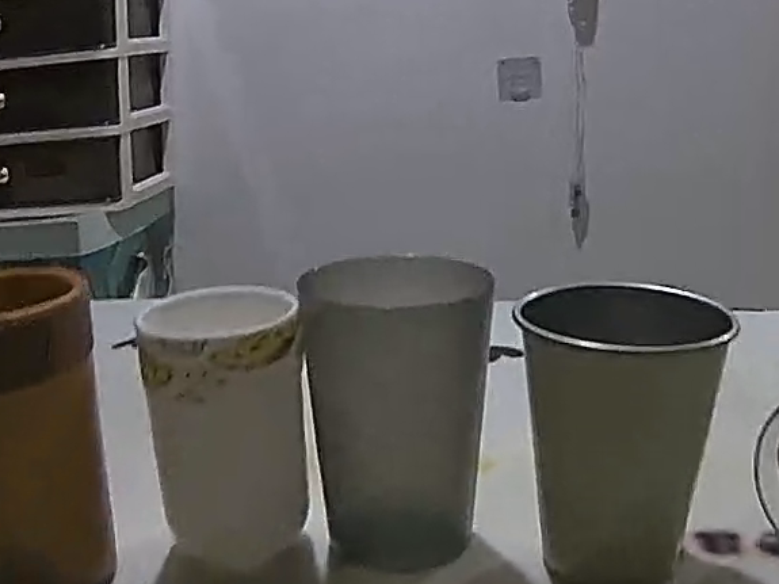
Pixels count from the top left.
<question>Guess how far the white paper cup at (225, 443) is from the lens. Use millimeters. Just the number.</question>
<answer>358</answer>
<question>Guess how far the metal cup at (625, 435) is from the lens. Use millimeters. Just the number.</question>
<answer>343</answer>
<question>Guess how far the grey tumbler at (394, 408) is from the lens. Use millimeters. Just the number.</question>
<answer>359</answer>
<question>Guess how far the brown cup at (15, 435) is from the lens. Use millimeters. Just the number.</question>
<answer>329</answer>
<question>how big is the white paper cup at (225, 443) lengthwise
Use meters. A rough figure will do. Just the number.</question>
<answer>0.11</answer>
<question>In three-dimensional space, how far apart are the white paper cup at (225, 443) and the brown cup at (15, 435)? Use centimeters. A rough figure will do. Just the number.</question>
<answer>8</answer>
